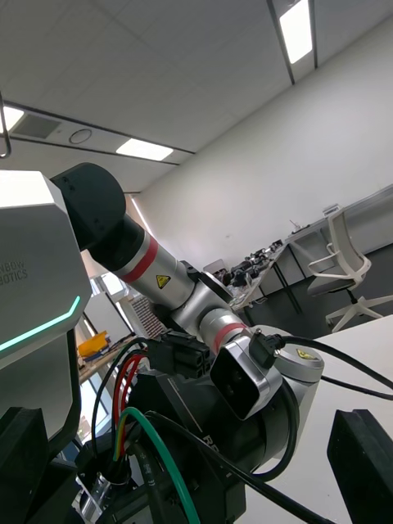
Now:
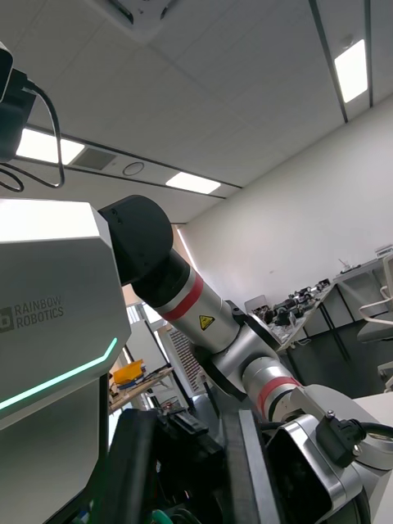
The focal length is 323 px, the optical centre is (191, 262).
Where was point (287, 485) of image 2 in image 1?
[229, 391]
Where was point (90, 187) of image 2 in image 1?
[34, 157]
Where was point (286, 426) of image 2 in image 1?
[227, 346]
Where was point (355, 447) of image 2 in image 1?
[275, 351]
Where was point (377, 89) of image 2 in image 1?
[321, 50]
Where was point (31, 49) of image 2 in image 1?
out of view
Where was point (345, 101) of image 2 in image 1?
[292, 62]
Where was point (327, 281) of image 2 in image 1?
[279, 242]
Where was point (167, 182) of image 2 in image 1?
[118, 150]
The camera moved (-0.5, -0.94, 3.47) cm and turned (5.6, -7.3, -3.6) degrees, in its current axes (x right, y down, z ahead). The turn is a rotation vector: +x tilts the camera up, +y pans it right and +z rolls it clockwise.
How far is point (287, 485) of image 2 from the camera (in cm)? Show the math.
Match in image 1: (229, 391)
Lens distortion: small
With the camera's turn undone = (229, 391) rotated by (-5.6, 7.3, 3.6) degrees = (265, 436)
Parallax in y = 436 - 485 = -49 px
Pixels from centre = 436 - 262 = 174 px
Depth = (focal length × move down - pixels from centre × move ahead) / parallax = (323 × (-0.94) - 174 × 3.47) / (-49) = (-303.62 - 603.78) / (-49) = -907.4 / (-49) = 18.5 cm
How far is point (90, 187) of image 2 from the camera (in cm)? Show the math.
Match in image 1: (34, 157)
Lens distortion: small
With the camera's turn undone = (34, 157) rotated by (-5.6, 7.3, 3.6) degrees = (91, 188)
Parallax in x = 91 - 90 = 1 px, too small to triangulate
Estimated depth ≈ 319.3 cm
